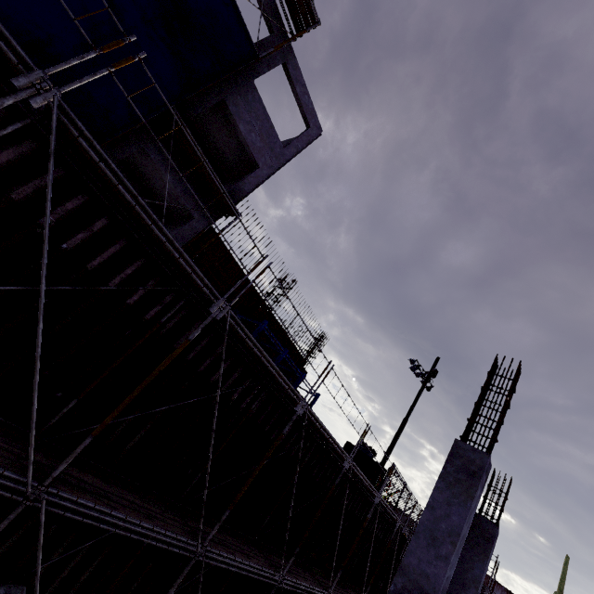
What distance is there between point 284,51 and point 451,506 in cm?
1719

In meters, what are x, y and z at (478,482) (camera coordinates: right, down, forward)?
(3.20, 3.26, 5.23)

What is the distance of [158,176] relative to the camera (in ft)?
40.9

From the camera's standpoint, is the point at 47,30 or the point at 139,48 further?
the point at 139,48

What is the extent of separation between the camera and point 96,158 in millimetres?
4184

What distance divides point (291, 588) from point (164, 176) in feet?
47.8

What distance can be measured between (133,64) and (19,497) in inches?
401

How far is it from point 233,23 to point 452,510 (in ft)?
47.5

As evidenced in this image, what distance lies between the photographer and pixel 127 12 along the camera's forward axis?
798 cm

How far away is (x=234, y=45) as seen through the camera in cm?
1002

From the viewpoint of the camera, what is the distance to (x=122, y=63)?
420 centimetres

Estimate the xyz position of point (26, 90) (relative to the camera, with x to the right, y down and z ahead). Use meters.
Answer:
(-3.28, -2.51, 3.60)

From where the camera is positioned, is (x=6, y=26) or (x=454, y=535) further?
(x=6, y=26)

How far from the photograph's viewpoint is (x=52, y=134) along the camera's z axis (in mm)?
3799

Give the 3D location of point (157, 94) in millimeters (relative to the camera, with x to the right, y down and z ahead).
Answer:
(-4134, -6001, 8789)

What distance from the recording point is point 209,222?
12.4 meters

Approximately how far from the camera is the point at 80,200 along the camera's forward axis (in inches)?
213

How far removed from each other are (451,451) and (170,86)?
473 inches

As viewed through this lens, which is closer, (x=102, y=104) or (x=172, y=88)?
(x=102, y=104)

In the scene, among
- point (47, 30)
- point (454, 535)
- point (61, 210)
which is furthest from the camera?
point (47, 30)

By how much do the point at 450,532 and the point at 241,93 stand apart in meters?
15.3

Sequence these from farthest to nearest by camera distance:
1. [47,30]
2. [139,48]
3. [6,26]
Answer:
1. [139,48]
2. [47,30]
3. [6,26]

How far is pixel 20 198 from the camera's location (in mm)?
4895
